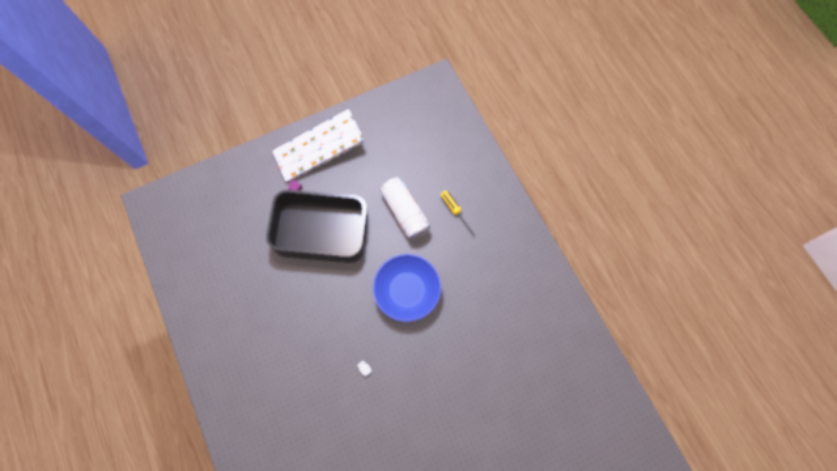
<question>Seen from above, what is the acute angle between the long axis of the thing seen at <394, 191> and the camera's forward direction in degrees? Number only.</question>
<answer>32</answer>
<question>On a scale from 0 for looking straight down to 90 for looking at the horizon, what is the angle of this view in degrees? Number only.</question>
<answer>17</answer>
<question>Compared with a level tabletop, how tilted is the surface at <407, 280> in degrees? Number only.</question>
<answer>1</answer>
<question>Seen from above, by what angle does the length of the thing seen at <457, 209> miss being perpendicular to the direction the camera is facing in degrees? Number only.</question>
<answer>56</answer>
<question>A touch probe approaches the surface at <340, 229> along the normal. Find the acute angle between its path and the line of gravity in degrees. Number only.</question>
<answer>0</answer>
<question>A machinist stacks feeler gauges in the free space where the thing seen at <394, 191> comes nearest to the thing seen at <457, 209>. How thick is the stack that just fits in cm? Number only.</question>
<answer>6.0</answer>
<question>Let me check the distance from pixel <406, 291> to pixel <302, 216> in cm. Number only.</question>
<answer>28.0</answer>
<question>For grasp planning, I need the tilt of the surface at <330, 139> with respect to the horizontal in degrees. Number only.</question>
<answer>12</answer>
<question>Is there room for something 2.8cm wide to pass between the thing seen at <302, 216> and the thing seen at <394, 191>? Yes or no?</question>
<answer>Yes</answer>
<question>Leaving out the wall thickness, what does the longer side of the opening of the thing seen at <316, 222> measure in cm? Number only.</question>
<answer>18.6</answer>
